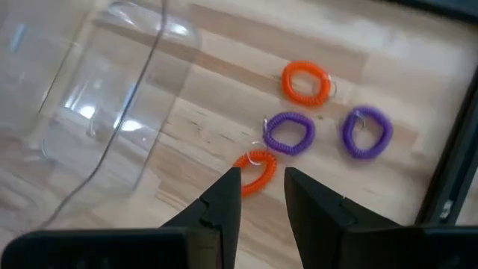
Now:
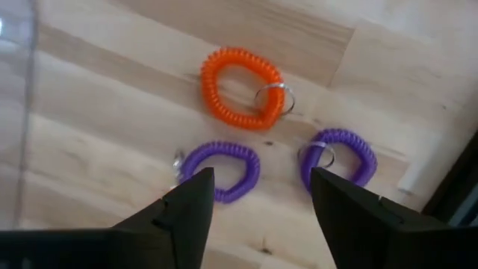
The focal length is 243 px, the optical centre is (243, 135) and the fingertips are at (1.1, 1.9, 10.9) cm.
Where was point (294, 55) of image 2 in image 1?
[336, 66]
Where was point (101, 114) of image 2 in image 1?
[218, 98]
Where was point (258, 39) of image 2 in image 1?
[315, 57]
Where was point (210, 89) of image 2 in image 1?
[287, 82]
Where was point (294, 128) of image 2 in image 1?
[337, 106]
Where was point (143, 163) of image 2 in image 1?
[238, 128]
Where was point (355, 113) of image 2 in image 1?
[376, 98]
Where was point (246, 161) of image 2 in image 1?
[306, 126]
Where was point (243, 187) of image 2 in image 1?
[304, 144]
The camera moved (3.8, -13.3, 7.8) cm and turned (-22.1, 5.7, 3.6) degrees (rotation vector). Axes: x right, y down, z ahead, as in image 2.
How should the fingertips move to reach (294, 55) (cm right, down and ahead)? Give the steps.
In image 1: (336, 66)
Lens distortion: small
With the camera's turn undone = (336, 66) rotated by (22.1, -5.7, -3.6) degrees = (317, -56)
Parallax in y = -56 - 55 = -111 px
Pixels from centre = -56 - 135 = -191 px
Depth = (focal length * move down - pixels from centre * move ahead) / parallax = (243 * (-13.3) - (-191) * 7.8) / (-111) = (-3231.9 - (-1489.8)) / (-111) = -1742.1 / (-111) = 15.7 cm
Right of the camera = (x - centre x) * depth / focal length = (294 - 243) * 15.7 / 243 = 3.3 cm
Down from the camera = (y - centre y) * depth / focal length = (55 - 135) * 15.7 / 243 = -5.2 cm
Offset = (right, down, depth) - fingertips = (3.3, -5.2, 15.7) - (1.1, 1.9, 10.9) = (2.2, -7.1, 4.8) cm
Is that point where the fingertips would close? no
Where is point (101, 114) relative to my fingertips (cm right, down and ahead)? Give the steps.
In image 1: (218, 98)
Lens distortion: small
With the camera's turn undone = (218, 98) rotated by (22.1, -5.7, -3.6) degrees = (181, -8)
Parallax in y = -8 - 114 = -122 px
Pixels from centre = -8 - 135 = -143 px
Depth = (focal length * move down - pixels from centre * move ahead) / parallax = (243 * (-13.3) - (-143) * 7.8) / (-122) = (-3231.9 - (-1115.4)) / (-122) = -2116.5 / (-122) = 17.3 cm
Right of the camera = (x - centre x) * depth / focal length = (101 - 243) * 17.3 / 243 = -10.1 cm
Down from the camera = (y - centre y) * depth / focal length = (114 - 135) * 17.3 / 243 = -1.5 cm
Offset = (right, down, depth) - fingertips = (-10.1, -1.5, 17.3) - (1.1, 1.9, 10.9) = (-11.2, -3.4, 6.4) cm
Is that point where the fingertips would close? no
